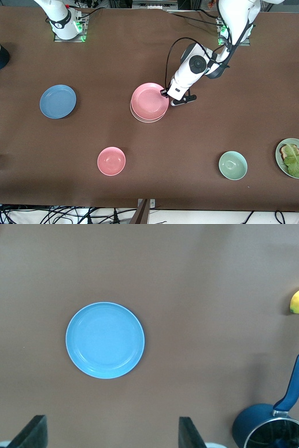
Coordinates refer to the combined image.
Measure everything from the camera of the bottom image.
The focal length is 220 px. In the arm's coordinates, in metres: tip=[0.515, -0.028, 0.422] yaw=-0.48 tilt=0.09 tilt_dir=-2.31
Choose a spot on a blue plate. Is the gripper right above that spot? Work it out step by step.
Blue plate: pixel (105, 340)
Spot straight below the gripper: (127, 331)
Offset right in the picture ≈ -0.058 m
Offset up in the picture ≈ -0.022 m
Picture right, in the arm's axes = (cos(yaw), sin(yaw)) = (cos(-0.48), sin(-0.48)) = (0.887, -0.462)
Picture up, in the arm's axes = (-sin(yaw), cos(yaw)) = (0.462, 0.887)
Move = offset right × picture right + offset up × picture up = -0.058 × (0.887, -0.462) + (-0.022) × (0.462, 0.887) = (-0.062, 0.007) m
Target = tip + move = (0.515, -0.028) + (-0.062, 0.007) = (0.453, -0.021) m
Distance to move = √((-0.062)² + 0.007²) = 0.062 m
Lined up (within 0.02 m)? 0.062 ≥ 0.02, so no
